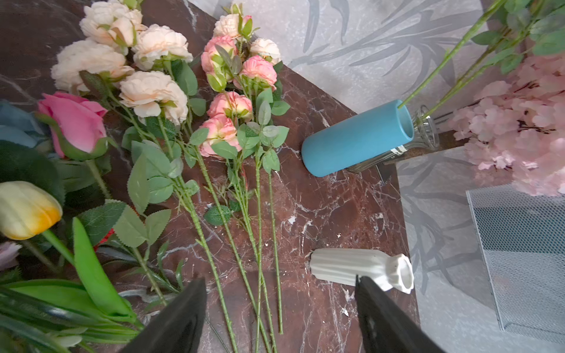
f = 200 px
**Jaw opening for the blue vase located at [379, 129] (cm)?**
Best guess: 8.3 cm.

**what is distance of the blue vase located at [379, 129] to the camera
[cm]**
The blue vase located at [379, 129] sits about 33.9 cm away.

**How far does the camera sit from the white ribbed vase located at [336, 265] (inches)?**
About 14.6 in from the camera.

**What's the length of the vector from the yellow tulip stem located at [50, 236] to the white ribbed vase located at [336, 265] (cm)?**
The distance is about 38.0 cm.

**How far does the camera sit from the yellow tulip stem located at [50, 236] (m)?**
Estimated at 0.169 m.

